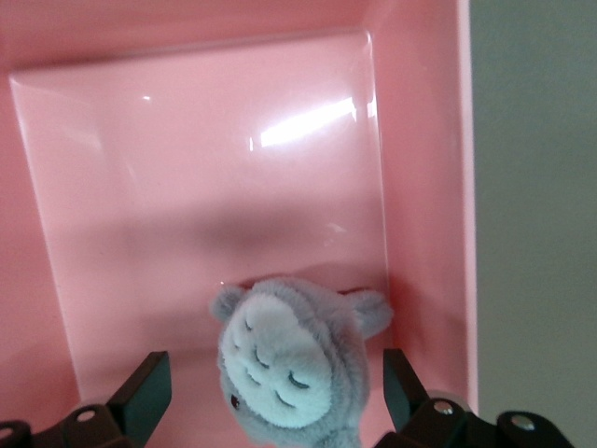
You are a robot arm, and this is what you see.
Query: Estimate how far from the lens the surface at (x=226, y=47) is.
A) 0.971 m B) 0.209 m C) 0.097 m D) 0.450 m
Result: B
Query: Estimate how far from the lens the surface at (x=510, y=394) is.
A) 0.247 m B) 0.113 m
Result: A
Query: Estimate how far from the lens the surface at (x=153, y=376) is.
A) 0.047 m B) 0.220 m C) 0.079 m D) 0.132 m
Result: D
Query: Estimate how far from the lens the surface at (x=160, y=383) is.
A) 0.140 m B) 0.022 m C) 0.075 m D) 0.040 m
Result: A
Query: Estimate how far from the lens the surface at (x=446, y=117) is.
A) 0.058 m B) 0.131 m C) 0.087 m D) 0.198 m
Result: B
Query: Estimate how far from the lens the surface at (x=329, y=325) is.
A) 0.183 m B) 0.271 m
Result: A
